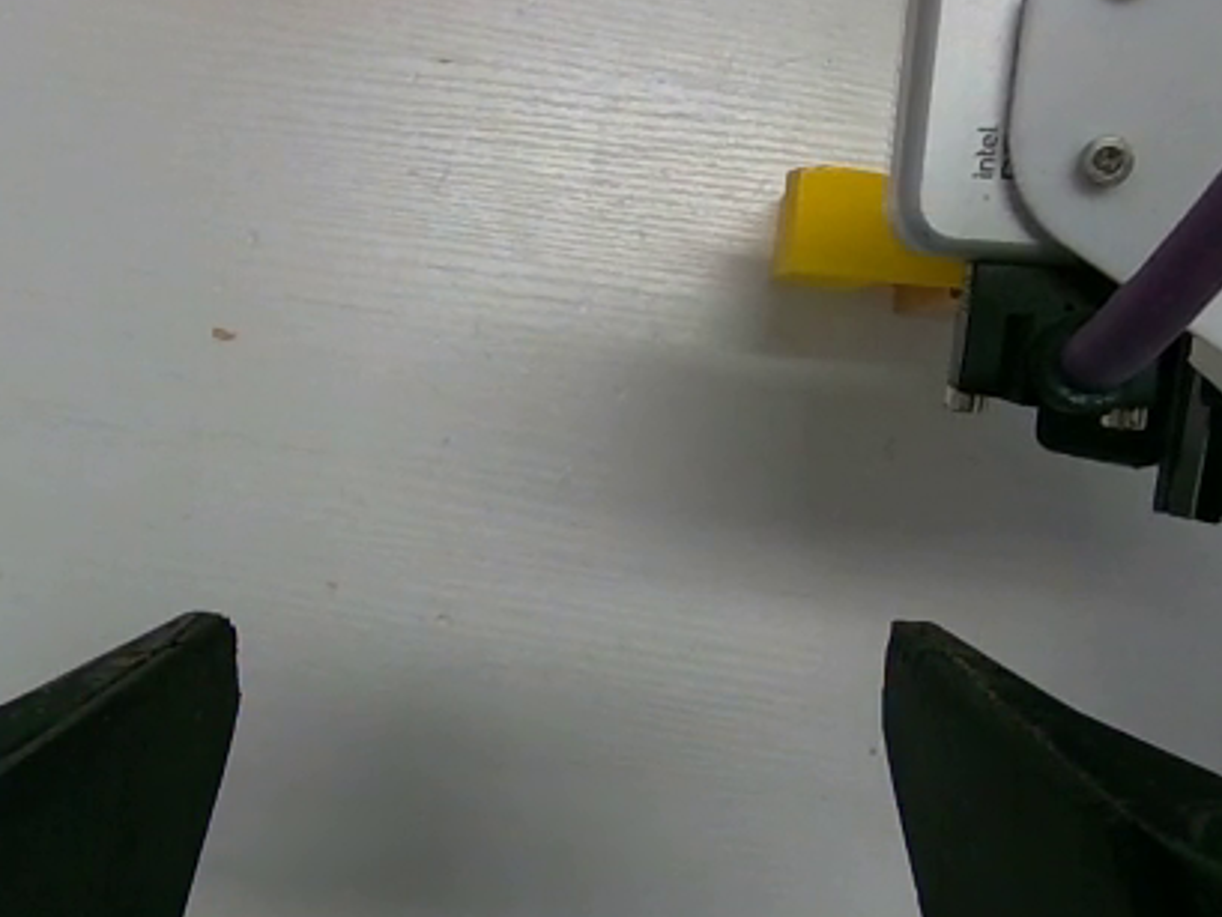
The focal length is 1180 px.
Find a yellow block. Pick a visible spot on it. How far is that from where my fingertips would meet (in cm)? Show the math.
Where the fingertips would meet: at (554, 645), depth ≈ 14.9 cm
Yellow block: at (844, 228), depth ≈ 29.4 cm
Forward = object depth − fingertip depth = 29.4 − 14.9 = 14.5 cm
Right of the fingertips ≈ 6.8 cm
Down from the fingertips ≈ -8.8 cm
Total distance = √(forward² + right² + down²) = √(14.5² + 6.8² + (-8.8)²) = 18.3 cm
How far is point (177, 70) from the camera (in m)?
0.34
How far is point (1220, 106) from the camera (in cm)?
13.0
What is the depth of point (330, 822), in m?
0.35
